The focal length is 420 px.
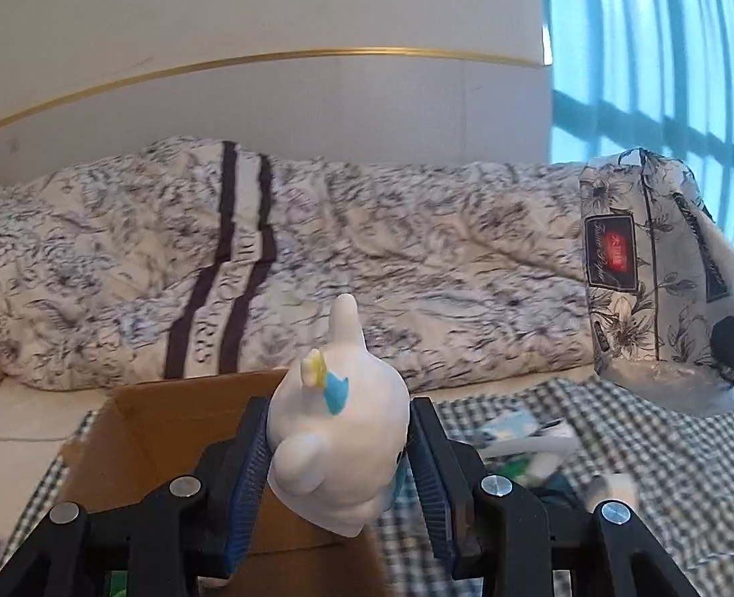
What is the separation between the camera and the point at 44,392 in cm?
55.7

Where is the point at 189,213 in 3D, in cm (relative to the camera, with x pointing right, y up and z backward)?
(-35.4, 17.2, -76.6)

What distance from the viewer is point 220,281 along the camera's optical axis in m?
0.72

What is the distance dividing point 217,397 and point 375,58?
1132mm

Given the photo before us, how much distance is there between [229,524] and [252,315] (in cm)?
60.6

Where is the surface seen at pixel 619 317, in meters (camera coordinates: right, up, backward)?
(0.105, -0.007, -0.149)

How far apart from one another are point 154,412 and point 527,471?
1.325ft

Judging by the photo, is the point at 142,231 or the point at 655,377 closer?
the point at 655,377

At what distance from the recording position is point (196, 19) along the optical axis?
1.00 metres

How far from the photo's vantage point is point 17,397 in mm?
535

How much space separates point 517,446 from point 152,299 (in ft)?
2.02

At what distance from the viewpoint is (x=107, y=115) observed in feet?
3.53

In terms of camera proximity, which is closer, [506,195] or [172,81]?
[506,195]

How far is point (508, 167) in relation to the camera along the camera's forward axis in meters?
0.95

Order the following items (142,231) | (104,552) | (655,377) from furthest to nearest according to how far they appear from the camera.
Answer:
(142,231) → (655,377) → (104,552)

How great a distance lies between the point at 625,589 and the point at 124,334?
0.66 metres

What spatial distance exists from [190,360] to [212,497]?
0.55 metres

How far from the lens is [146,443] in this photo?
38.3 centimetres

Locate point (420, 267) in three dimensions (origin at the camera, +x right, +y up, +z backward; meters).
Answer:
(0.104, 0.060, -0.803)

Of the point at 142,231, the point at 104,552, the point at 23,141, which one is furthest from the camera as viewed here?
the point at 23,141

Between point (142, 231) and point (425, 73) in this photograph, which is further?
point (425, 73)

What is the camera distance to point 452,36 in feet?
3.66

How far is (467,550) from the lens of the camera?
2.53 inches
